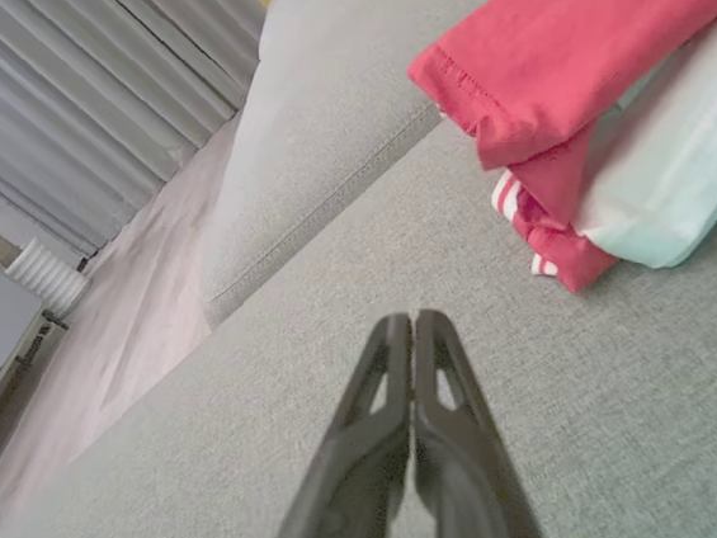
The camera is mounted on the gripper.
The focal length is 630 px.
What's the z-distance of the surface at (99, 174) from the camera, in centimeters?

From the viewpoint of this photo, the surface at (99, 174) is 382.1 cm away.

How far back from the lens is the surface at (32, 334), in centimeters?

Measured from the camera, the surface at (32, 334) is 287.0 cm away.

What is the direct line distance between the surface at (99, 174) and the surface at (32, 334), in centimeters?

The Euclidean distance from the surface at (99, 174) to the surface at (32, 334) measures 127.7 cm.

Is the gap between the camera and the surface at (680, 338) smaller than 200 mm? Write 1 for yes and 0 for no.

1

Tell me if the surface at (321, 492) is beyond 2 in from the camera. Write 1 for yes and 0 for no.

1

